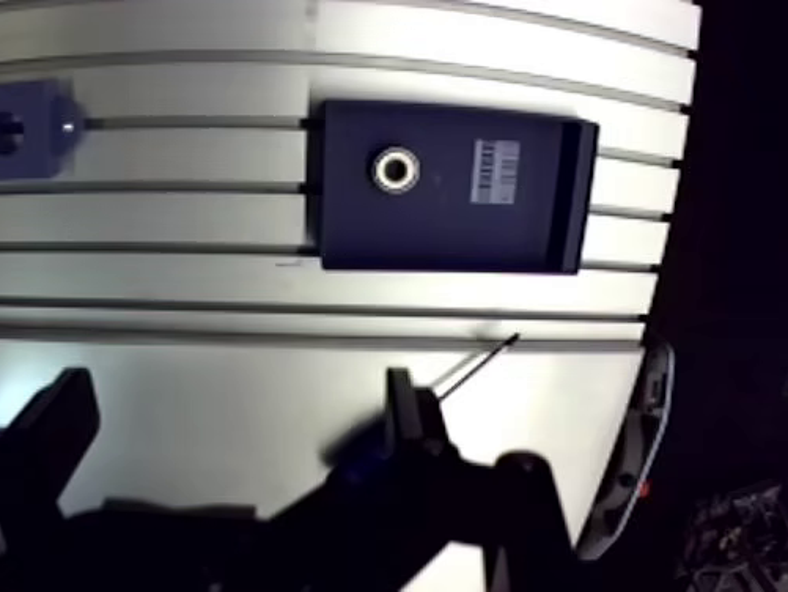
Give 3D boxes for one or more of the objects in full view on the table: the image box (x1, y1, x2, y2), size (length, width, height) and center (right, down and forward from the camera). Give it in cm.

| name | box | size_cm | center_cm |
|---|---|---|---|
| dark blue box | [318, 101, 598, 274] | [20.9, 13.0, 2.9] | [4.9, -7.9, 45.5] |

